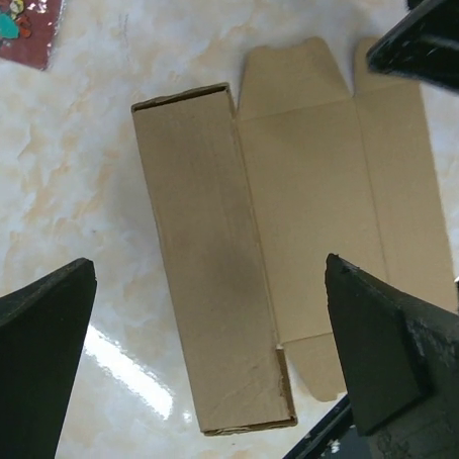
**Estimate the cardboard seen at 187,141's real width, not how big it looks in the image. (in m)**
0.049 meters

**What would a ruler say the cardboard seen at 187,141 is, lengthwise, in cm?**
17.9 centimeters

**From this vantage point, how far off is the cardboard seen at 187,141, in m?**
0.199 meters

